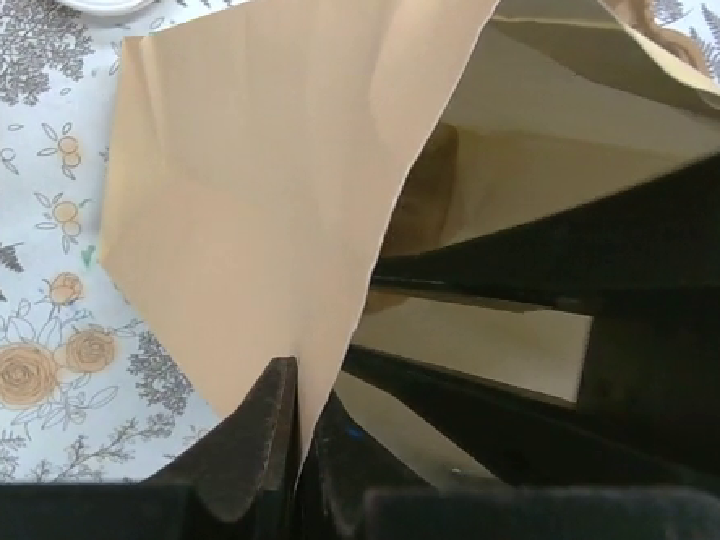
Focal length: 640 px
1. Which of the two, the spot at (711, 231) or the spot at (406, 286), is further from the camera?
The farther one is the spot at (406, 286).
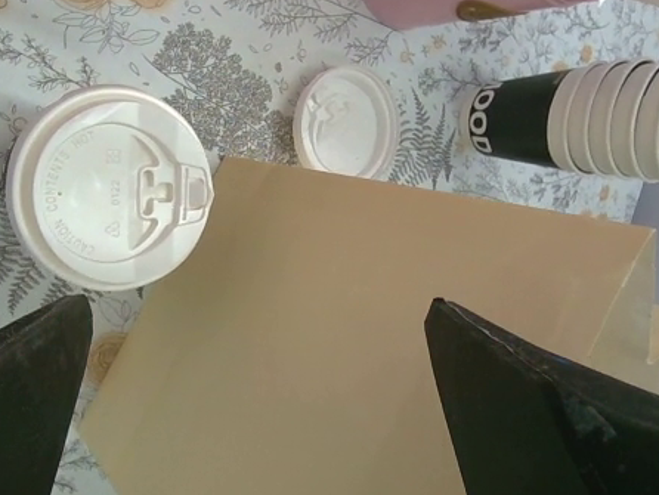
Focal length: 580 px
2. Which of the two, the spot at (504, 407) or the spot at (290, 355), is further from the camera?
The farther one is the spot at (290, 355).
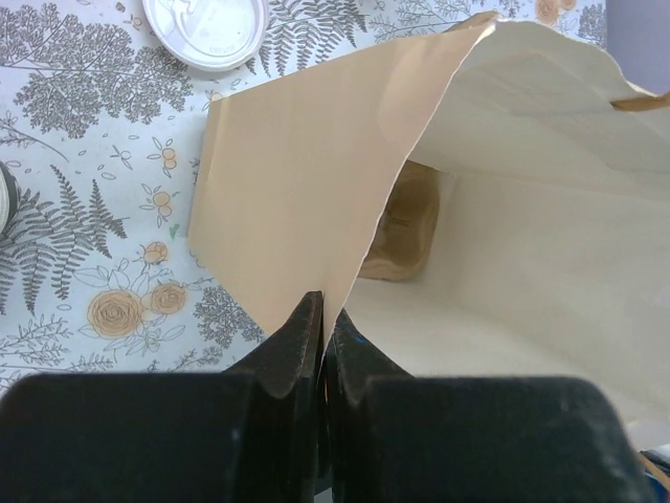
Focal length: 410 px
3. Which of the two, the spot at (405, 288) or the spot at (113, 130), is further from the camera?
The farther one is the spot at (405, 288).
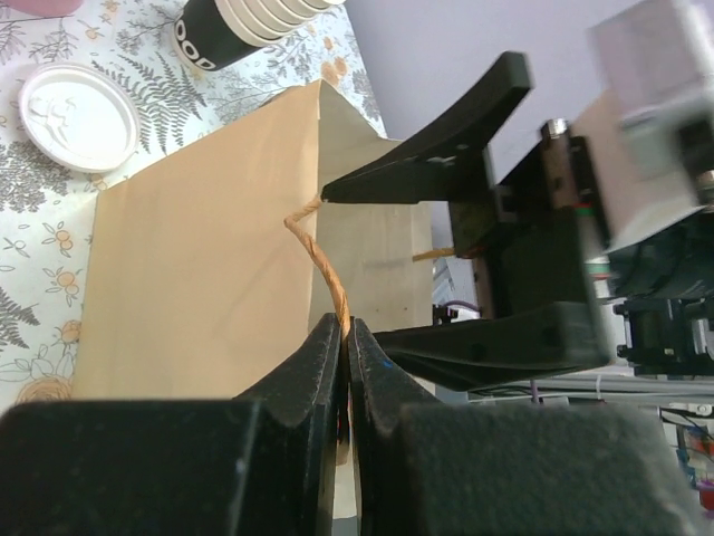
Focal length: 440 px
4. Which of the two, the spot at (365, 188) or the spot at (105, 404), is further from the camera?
The farther one is the spot at (365, 188).
